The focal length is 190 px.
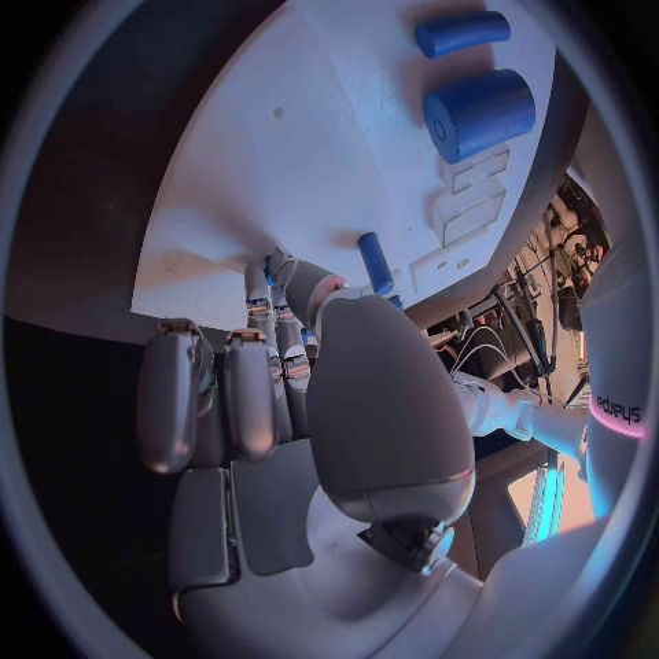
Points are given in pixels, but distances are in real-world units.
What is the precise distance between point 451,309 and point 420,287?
0.375 metres

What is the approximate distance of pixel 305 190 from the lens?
101 millimetres

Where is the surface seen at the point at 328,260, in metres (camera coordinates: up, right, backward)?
(0.051, 0.004, -0.166)

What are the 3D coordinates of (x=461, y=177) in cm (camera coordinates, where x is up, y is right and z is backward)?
(8.7, 9.9, -9.4)

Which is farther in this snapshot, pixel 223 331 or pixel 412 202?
pixel 223 331

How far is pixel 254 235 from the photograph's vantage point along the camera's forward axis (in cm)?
11.8

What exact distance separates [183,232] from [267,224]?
5.7 cm

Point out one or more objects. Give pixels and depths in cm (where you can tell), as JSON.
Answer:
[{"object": "thick blue cylinder", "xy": [478, 113]}, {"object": "single peg", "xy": [374, 262], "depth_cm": 12.6}]

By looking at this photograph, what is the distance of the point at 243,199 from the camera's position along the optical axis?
0.093 meters

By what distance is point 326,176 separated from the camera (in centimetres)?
9.6

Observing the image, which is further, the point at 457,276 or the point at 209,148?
the point at 457,276

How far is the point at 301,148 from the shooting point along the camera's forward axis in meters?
0.078

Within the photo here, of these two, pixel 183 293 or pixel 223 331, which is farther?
pixel 223 331

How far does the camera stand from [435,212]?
13.0 centimetres

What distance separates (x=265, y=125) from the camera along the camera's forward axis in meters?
0.064

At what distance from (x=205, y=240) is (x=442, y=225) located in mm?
185

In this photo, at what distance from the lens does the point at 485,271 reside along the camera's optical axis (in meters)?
0.310

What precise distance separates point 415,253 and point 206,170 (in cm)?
20.4
